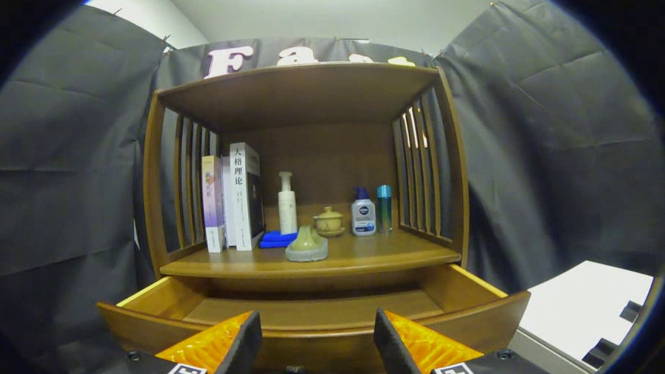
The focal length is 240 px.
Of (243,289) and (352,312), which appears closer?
(352,312)

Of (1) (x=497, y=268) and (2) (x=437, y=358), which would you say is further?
(1) (x=497, y=268)

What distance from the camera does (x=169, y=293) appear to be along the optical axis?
0.977 ft

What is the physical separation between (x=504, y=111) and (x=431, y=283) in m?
1.031

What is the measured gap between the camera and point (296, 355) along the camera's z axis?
0.145m

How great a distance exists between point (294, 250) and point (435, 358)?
334mm

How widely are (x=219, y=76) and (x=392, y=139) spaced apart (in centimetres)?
51.7

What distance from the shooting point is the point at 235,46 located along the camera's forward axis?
1.044 m

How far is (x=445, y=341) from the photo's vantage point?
8.3cm

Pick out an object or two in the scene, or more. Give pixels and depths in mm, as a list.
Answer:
- blue cloth (277,240): 507 mm
- countertop (317,261): 375 mm
- pump bottle (288,204): 583 mm

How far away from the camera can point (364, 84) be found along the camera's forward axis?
43.6 cm

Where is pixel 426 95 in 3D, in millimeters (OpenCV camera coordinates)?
(204, -237, 470)

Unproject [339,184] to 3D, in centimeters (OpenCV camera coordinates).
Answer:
(2.1, -0.8, 69.8)

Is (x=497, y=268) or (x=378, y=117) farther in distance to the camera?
(x=497, y=268)

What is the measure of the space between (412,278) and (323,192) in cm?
36.3

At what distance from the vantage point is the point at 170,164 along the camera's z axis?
0.807 meters

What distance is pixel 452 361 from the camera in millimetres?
65

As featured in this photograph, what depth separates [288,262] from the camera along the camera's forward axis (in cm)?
37.9
